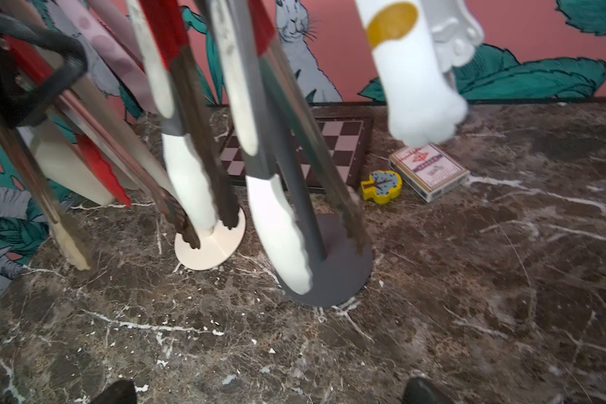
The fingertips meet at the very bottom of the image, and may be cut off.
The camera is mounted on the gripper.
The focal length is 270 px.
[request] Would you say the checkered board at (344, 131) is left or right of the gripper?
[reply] Right.
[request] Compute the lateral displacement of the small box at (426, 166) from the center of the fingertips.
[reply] Right: 23.1 centimeters.
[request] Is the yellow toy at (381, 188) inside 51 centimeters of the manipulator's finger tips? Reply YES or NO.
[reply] YES.
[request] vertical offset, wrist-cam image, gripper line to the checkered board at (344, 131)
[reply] Up: 3.7 centimeters.
